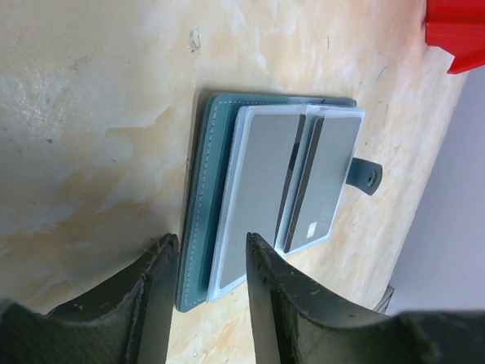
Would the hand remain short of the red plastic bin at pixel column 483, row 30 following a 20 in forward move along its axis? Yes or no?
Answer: no
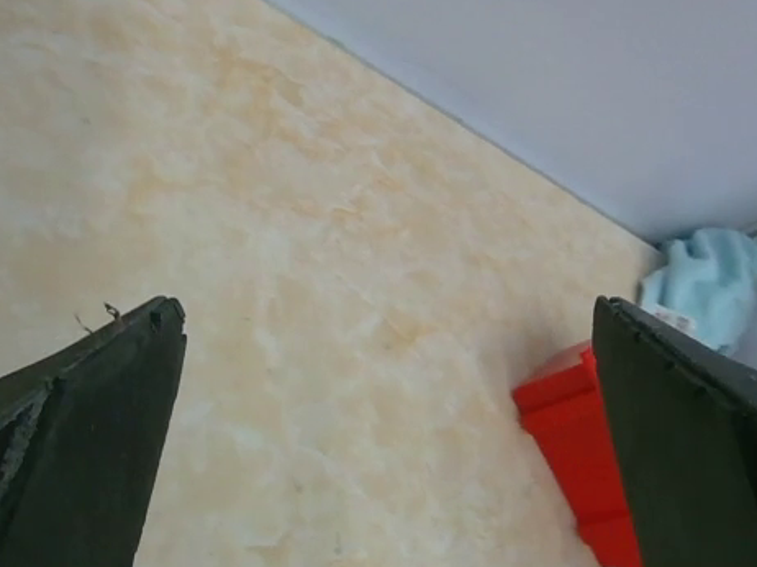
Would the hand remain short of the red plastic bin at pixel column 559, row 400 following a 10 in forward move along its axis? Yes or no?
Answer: no
